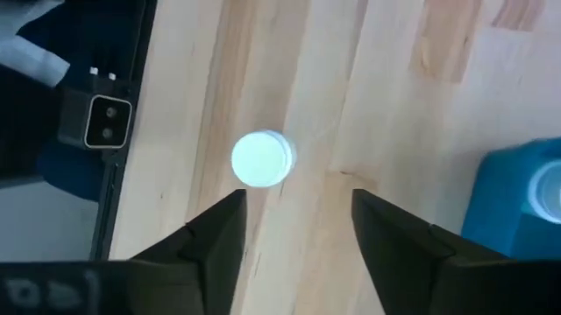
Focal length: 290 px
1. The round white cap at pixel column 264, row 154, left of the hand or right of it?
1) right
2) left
2
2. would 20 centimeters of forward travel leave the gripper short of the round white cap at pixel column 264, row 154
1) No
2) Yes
1
